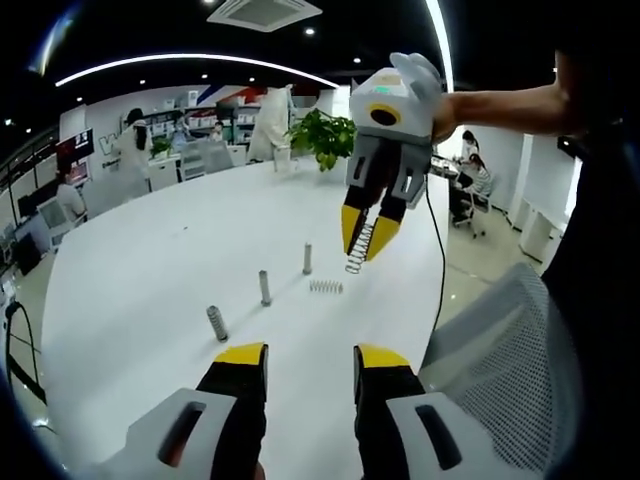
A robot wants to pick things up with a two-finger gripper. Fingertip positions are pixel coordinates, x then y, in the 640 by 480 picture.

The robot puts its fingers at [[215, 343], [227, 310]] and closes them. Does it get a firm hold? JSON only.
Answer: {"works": true}

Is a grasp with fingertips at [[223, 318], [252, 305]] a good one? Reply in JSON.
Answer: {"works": false, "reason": "finger_hits_object"}

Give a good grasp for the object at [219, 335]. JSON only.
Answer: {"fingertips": [[205, 330], [232, 320]]}

